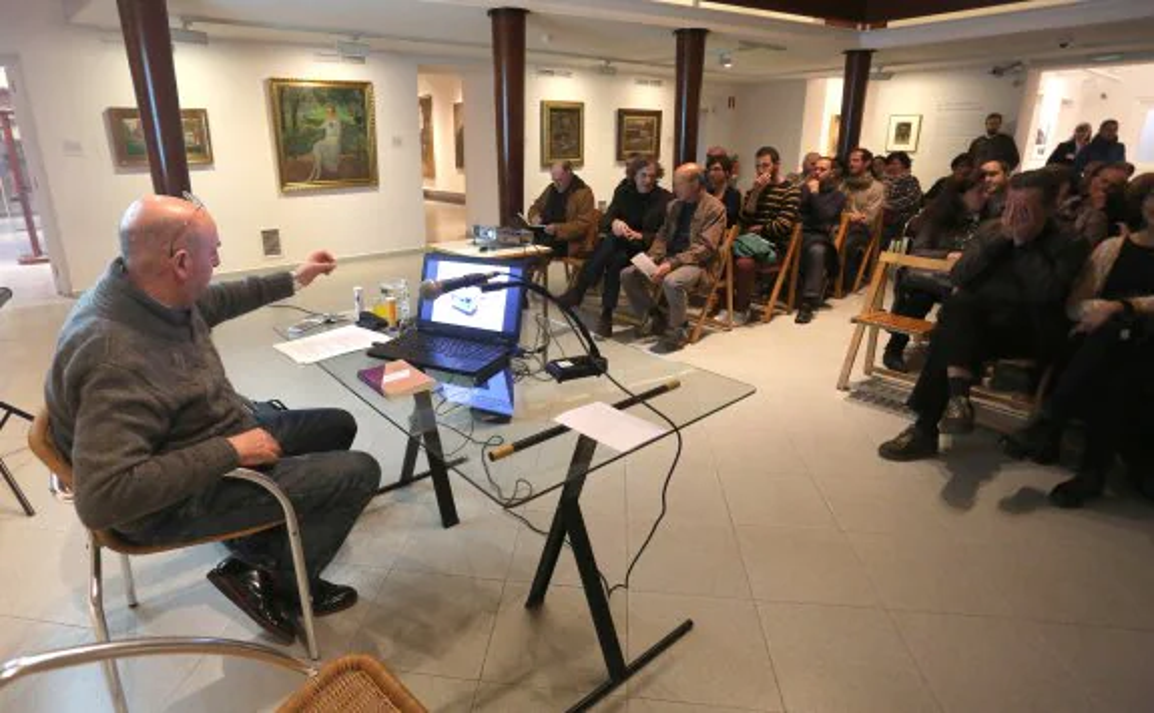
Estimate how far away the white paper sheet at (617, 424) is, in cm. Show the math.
Opposite edges: (554, 419), (666, 432)
Actual span ≈ 27.9 cm
Apparent span = sqrt((666 - 554)^2 + (432 - 419)^2) = 113 px
Focal length ≈ 660 px
Depth = focal length * actual span / apparent span = 660 * 27.9 / 113 = 163.0 cm
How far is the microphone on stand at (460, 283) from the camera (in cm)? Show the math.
Opposite edges: (419, 288), (502, 274)
Actual span ≈ 19.9 cm
Apparent span = sqrt((502 - 419)^2 + (288 - 274)^2) = 84 px
Depth = focal length * actual span / apparent span = 660 * 19.9 / 84 = 156.4 cm
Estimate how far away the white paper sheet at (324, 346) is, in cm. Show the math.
Opposite edges: (272, 347), (389, 337)
Actual span ≈ 39.9 cm
Apparent span = sqrt((389 - 272)^2 + (347 - 337)^2) = 117 px
Depth = focal length * actual span / apparent span = 660 * 39.9 / 117 = 225.1 cm
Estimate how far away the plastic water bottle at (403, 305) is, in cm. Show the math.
Opposite edges: (402, 278), (405, 326)
Actual span ≈ 18.8 cm
Apparent span = sqrt((405 - 402)^2 + (326 - 278)^2) = 48 px
Depth = focal length * actual span / apparent span = 660 * 18.8 / 48 = 258.5 cm
